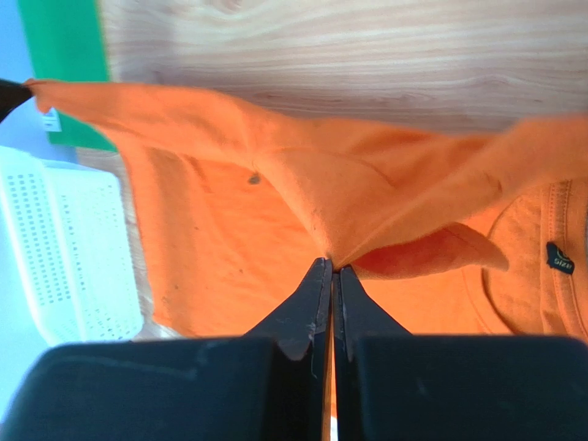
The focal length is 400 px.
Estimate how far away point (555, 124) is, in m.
0.211
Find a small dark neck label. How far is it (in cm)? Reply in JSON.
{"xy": [559, 262], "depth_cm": 24.8}
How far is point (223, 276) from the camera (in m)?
0.502
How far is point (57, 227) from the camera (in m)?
0.515
